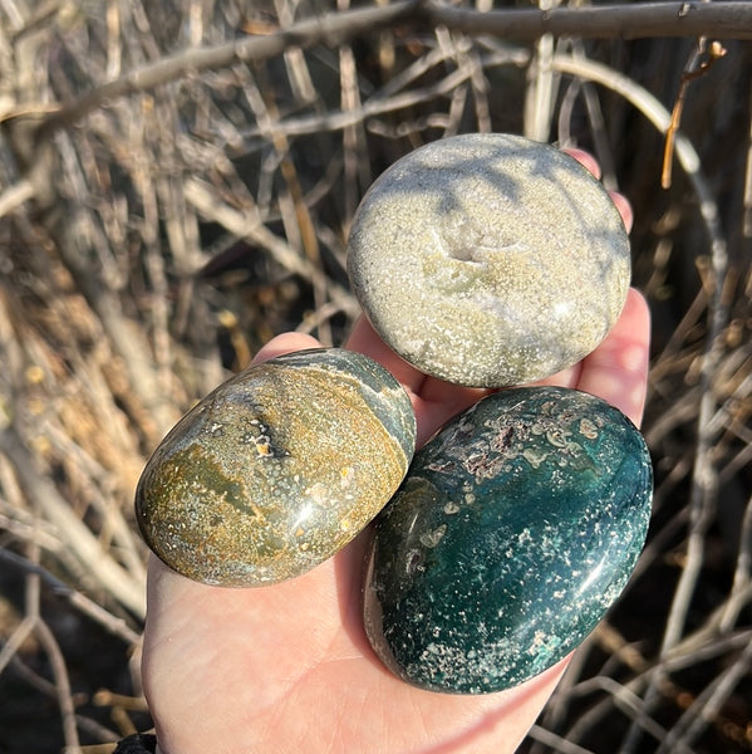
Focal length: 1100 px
- Depth of the ocean jasper palm stone @ (507, 540) from the viewer, in cm? Just the number.
= 23
- From where this photo was taken, how far away is the point at (591, 302), in cm? Just the number.
= 25
- how far away is the cream colored stone @ (488, 260) from the camera in this shot
Report lengths in cm. Just the number.
= 25
- Check: the point at (461, 156) nearer than 60 centimeters to camera?
= yes
